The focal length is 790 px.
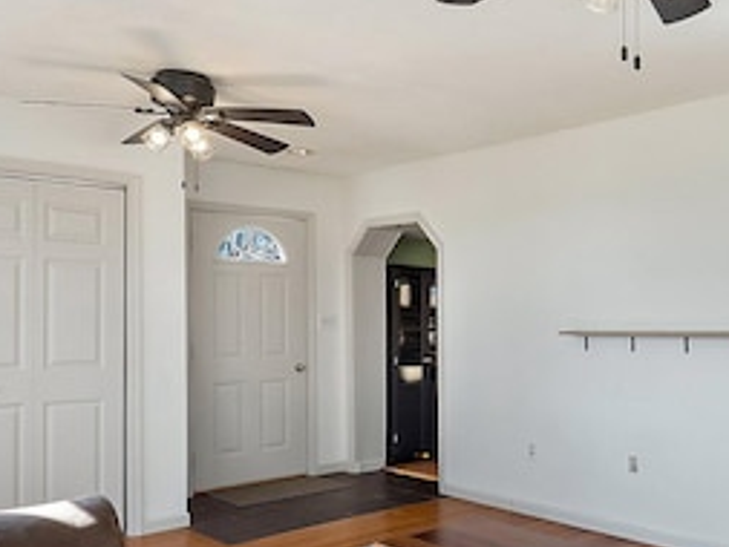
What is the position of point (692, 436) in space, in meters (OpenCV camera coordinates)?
(1.92, 0.95, 4.27)

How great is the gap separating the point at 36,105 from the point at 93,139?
0.35m

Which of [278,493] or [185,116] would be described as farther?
[278,493]

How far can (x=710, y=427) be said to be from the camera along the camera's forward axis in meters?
4.17

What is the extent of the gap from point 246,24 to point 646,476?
3297 millimetres

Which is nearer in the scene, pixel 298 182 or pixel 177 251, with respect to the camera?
pixel 177 251

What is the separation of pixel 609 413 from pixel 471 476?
4.77 ft

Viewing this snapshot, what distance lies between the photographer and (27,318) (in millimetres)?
5170

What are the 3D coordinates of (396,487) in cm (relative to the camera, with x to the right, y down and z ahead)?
(30, 174, 633)

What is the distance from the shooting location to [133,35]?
3946mm

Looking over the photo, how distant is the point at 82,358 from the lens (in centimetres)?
533

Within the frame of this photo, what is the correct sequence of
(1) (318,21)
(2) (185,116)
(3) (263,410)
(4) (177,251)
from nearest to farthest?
(1) (318,21), (2) (185,116), (4) (177,251), (3) (263,410)

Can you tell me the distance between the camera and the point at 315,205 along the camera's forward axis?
23.3ft

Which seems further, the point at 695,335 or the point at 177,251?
the point at 177,251

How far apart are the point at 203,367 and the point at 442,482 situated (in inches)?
82.6

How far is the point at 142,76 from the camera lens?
4.44 meters

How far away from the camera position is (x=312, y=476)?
6.95 meters

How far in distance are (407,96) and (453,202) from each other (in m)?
1.59

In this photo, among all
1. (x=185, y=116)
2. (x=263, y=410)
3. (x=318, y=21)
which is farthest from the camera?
(x=263, y=410)

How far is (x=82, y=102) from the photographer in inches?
201

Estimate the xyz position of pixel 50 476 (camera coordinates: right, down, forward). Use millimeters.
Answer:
(-1804, 1247, 5197)

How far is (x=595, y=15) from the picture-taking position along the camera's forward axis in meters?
3.34

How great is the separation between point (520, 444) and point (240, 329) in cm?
257
